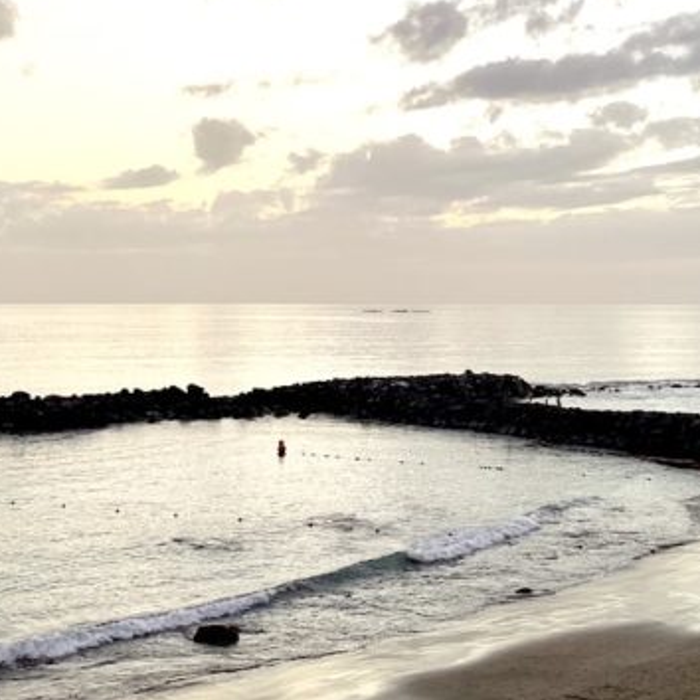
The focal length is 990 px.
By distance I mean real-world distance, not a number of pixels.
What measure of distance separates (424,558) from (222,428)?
3941 centimetres

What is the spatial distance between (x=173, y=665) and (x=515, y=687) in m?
7.27

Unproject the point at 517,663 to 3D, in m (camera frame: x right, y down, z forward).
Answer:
(3.34, 6.20, 20.06)

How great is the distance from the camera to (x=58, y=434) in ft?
215

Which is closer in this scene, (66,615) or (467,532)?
(66,615)

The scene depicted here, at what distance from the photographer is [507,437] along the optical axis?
62814 mm

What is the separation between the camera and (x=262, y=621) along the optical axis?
24.7 m

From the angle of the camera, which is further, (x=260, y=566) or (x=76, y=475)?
(x=76, y=475)

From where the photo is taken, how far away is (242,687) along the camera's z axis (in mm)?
19854

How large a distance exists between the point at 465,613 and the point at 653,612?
14.8ft

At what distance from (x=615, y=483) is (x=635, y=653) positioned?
2618cm

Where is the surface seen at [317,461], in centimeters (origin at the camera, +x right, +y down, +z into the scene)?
(-165, 586, 5322)

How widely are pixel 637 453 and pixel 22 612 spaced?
3812cm

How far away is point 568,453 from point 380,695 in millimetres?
39265

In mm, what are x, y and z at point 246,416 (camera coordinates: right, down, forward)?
(-7577, 4846, 74659)

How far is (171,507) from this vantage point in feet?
133

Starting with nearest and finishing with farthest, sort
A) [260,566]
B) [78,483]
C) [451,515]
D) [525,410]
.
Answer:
[260,566] < [451,515] < [78,483] < [525,410]

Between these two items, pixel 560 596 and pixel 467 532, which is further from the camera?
pixel 467 532

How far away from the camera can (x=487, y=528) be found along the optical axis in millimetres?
34600

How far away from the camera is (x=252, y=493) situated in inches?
1723

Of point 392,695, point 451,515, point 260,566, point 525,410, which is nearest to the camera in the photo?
point 392,695

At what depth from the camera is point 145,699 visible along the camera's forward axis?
63.6 ft

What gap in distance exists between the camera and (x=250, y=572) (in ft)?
97.9
